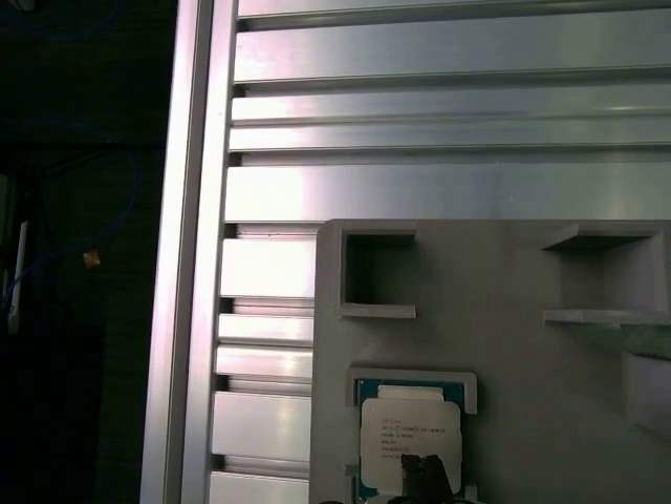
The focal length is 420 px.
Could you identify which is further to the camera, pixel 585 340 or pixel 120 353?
pixel 120 353

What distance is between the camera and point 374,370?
0.190 m

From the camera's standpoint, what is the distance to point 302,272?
0.214m

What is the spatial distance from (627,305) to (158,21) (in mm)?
1344

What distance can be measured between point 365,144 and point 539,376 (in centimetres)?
14.1

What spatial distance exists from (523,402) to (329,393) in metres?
0.090

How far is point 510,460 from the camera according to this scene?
18.8 cm

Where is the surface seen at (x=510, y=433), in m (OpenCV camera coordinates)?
(0.080, 0.081, 0.189)

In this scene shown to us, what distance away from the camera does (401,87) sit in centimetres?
22.0

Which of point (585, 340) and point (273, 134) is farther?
point (273, 134)

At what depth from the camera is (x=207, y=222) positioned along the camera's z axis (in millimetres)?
222

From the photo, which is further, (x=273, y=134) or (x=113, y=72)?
(x=113, y=72)

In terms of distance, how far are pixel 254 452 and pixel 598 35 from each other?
0.272 metres

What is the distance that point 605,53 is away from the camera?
0.206 meters

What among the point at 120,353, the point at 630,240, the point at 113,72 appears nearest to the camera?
the point at 630,240

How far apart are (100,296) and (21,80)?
2.260ft

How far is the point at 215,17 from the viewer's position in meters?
0.233

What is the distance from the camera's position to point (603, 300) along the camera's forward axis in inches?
7.43

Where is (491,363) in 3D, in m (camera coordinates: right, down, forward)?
(0.072, 0.050, 0.193)

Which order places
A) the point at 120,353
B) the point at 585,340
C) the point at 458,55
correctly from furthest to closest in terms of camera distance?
the point at 120,353 > the point at 458,55 > the point at 585,340

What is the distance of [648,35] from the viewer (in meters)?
0.204

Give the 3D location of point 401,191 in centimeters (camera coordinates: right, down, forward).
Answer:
(3.3, -3.3, 21.1)

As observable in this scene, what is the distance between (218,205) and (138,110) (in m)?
1.087
